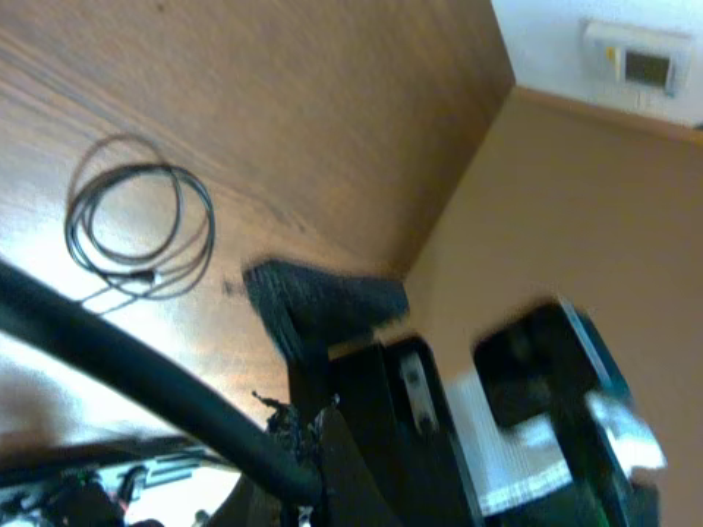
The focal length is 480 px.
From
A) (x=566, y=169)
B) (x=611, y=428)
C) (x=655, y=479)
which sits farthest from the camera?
(x=566, y=169)

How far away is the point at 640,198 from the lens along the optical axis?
2.626 feet

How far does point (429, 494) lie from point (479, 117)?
78.7 centimetres

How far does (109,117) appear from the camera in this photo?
1.154ft

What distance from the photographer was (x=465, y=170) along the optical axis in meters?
0.917

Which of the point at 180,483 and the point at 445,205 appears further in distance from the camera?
the point at 445,205

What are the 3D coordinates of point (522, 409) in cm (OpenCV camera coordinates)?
(6.4, 5.5, 18.5)

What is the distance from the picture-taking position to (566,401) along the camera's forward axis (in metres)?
0.174

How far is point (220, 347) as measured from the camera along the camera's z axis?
588 mm

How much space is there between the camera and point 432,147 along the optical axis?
77.2cm

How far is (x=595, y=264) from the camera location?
808 millimetres

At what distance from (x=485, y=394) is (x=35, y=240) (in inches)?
13.49

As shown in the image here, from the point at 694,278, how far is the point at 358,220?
1.690 feet

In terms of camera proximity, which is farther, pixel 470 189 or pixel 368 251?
pixel 470 189

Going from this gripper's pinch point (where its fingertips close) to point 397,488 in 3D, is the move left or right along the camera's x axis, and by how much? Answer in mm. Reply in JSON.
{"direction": "right", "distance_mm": 26}

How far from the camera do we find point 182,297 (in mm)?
498

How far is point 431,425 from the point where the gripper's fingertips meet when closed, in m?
0.114

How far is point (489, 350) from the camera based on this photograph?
0.201 m

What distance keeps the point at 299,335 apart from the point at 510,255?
2.374 ft

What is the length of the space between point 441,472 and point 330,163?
1.507ft

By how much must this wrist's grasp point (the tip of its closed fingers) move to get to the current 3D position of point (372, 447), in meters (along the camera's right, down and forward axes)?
(0.016, 0.043, 0.105)

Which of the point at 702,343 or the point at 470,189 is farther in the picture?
the point at 470,189

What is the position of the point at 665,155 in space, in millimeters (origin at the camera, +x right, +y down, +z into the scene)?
(505, -174, 798)

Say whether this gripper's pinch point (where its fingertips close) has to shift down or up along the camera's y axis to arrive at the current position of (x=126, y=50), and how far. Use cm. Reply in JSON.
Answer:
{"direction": "up", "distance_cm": 19.2}

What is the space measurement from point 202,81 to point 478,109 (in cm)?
57.3

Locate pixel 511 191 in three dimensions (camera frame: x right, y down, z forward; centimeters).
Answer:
(29.0, -13.2, 88.9)

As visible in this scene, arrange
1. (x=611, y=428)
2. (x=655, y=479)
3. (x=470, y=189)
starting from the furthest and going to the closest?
(x=470, y=189) → (x=655, y=479) → (x=611, y=428)
